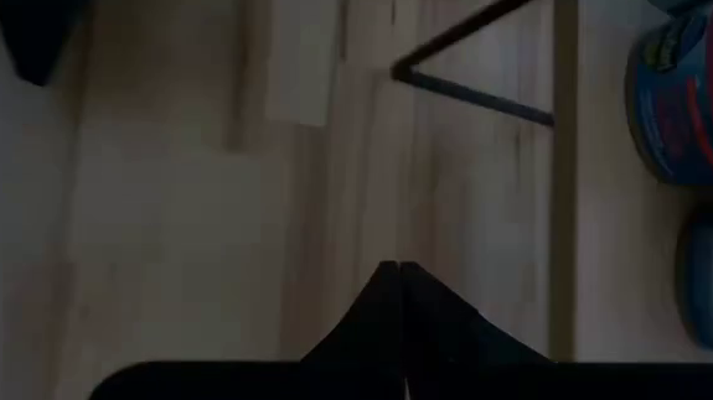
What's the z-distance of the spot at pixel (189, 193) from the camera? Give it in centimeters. 22.6 centimeters
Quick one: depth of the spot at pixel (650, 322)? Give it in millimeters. 179 millimeters
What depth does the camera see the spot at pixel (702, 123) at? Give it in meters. 0.156 meters
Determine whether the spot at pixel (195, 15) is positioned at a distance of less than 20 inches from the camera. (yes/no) yes
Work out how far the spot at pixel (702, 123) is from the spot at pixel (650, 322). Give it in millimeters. 90 millimeters
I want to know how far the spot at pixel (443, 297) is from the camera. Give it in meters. 0.081 meters
